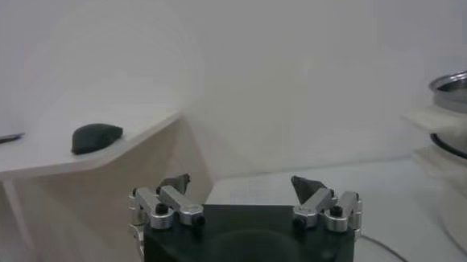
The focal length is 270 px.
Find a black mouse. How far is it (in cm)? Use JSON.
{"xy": [95, 136], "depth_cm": 44.1}
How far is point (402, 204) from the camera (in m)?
0.471
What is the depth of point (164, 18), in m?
0.654
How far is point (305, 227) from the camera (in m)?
0.151
